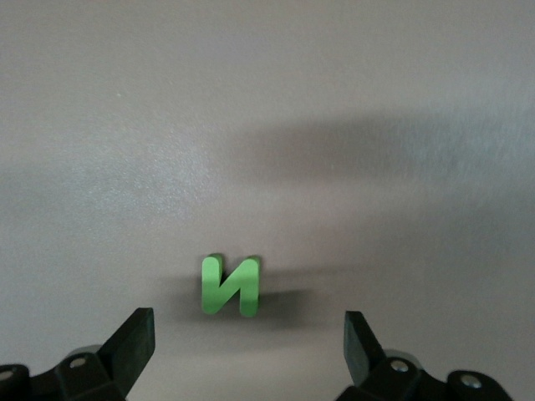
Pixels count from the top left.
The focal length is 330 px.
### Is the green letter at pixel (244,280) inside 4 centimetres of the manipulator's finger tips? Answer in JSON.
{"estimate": true}

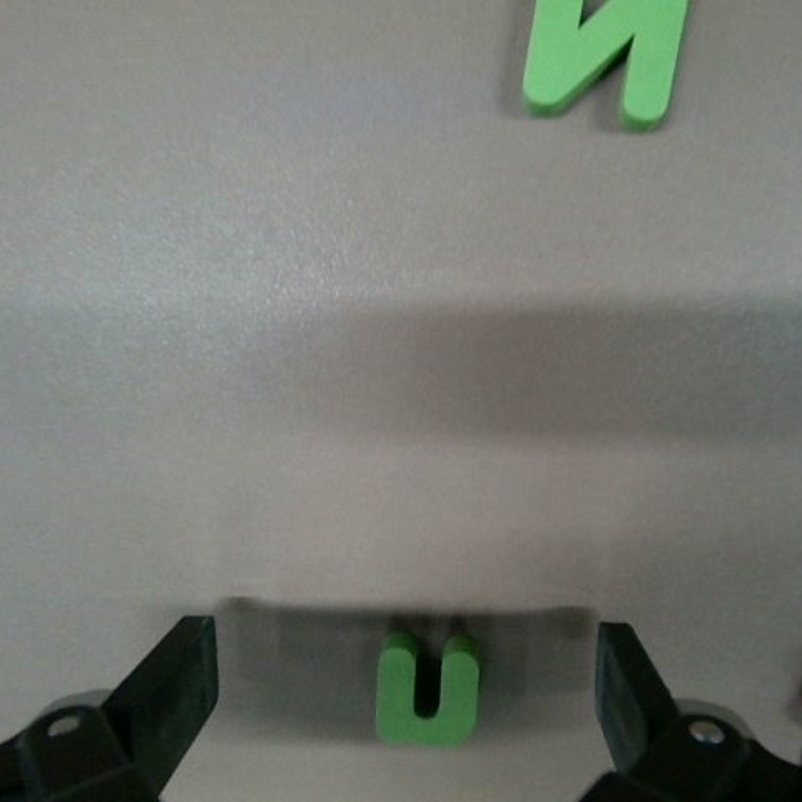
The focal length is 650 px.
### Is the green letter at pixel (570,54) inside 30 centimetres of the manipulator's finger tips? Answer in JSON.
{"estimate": true}

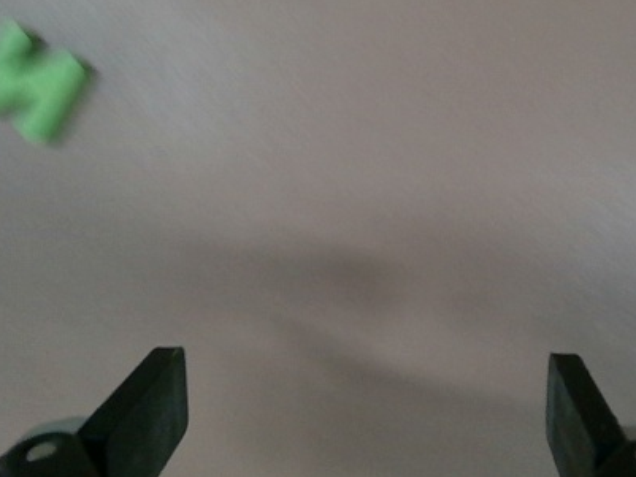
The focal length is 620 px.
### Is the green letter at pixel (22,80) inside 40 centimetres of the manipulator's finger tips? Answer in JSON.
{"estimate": true}

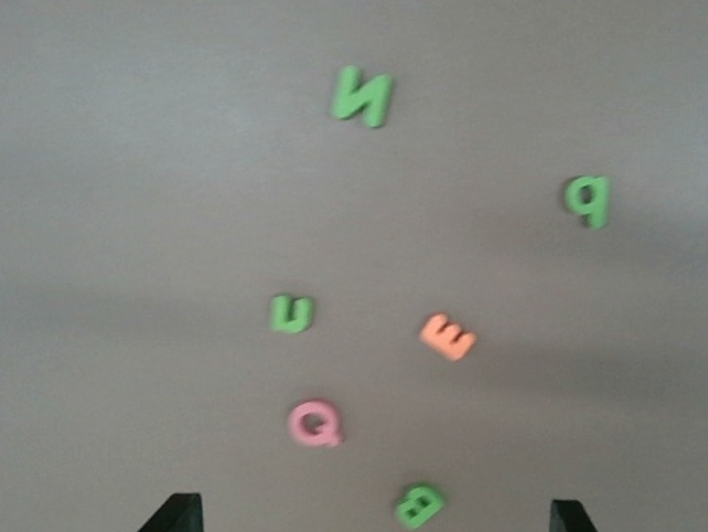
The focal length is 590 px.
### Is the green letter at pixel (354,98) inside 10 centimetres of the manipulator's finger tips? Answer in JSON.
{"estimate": false}

